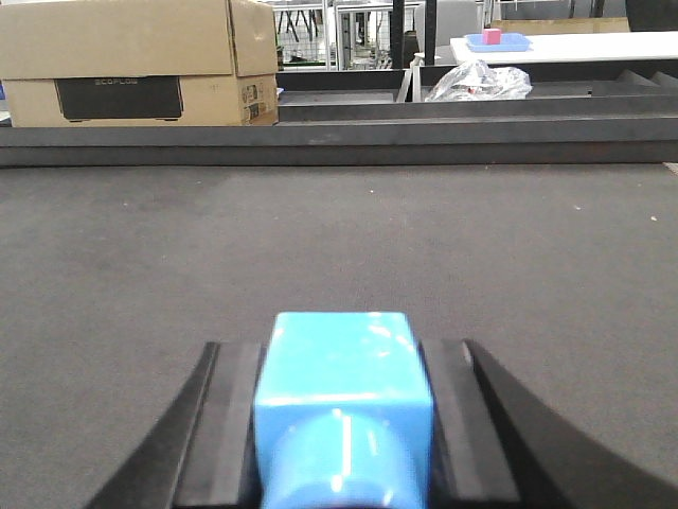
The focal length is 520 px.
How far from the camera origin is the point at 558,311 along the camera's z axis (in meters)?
0.542

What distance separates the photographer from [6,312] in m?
0.594

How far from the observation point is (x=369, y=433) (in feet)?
0.277

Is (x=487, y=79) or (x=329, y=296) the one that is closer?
(x=329, y=296)

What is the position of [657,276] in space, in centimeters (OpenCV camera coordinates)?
(35.1, 4.3, 58.6)

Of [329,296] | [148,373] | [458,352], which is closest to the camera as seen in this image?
[458,352]

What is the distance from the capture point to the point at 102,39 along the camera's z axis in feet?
2.993

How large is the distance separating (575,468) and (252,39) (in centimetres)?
100.0

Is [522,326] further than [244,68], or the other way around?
[244,68]

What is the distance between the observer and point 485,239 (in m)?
0.678

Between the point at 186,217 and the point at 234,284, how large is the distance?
21.6 cm

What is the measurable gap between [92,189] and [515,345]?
736 millimetres

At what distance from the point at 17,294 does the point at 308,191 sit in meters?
0.424

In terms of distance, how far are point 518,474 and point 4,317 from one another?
0.645m

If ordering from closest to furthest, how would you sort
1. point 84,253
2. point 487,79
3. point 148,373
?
point 148,373 < point 84,253 < point 487,79

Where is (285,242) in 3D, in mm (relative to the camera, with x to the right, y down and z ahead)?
(-72, 6, 705)

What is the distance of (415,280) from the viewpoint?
60.5 centimetres

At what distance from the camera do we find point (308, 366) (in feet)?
0.318

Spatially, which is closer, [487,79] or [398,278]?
[398,278]

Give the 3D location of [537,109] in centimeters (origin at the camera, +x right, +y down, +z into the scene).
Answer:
(41.6, -26.9, 111.0)

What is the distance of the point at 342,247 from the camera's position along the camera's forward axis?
0.682m

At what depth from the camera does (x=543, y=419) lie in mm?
85

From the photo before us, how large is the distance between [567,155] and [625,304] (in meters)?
0.398
